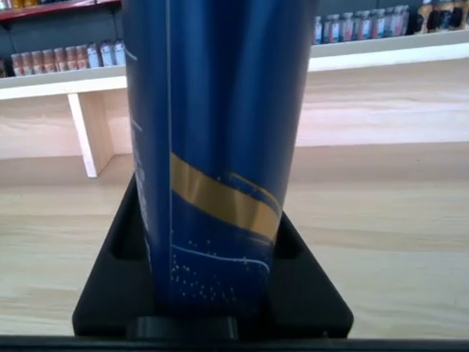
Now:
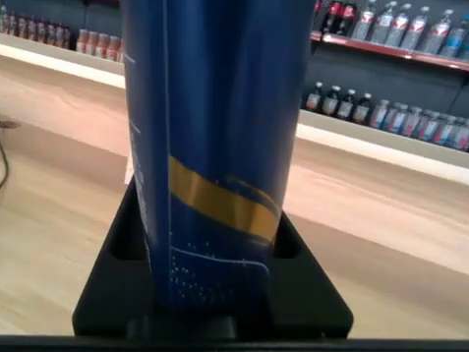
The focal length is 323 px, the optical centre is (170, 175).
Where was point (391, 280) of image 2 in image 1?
[338, 171]
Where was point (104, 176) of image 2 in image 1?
[69, 178]
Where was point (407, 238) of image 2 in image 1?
[344, 131]
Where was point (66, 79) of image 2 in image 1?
[4, 105]
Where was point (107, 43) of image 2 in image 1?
[42, 59]
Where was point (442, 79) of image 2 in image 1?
out of view
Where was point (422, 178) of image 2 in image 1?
[334, 75]
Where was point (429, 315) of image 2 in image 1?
[371, 186]
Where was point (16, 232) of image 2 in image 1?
[3, 250]
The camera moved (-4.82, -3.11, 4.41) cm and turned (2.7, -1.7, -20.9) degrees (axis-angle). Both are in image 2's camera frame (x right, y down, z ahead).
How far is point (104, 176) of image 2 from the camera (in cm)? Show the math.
Same point in image 1: (69, 178)
Lens distortion: small
With the camera's turn undone = (69, 178) rotated by (-2.7, 1.7, 20.9) degrees = (82, 159)
Parallax in x = 82 - 104 = -22 px
Pixels from centre = 82 - 170 = -88 px
Depth = (focal length * move right - pixels from centre * move ahead) / parallax = (323 * (-4.82) - (-88) * 4.41) / (-22) = (-1556.86 - (-388.08)) / (-22) = -1168.78 / (-22) = 53.1 cm
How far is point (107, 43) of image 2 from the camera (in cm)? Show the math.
Same point in image 1: (42, 59)
Lens distortion: small
With the camera's turn undone = (42, 59) rotated by (-2.7, 1.7, 20.9) degrees = (100, 42)
Parallax in x = 100 - 107 = -7 px, too small to triangulate
Depth by eye ~ 196.3 cm
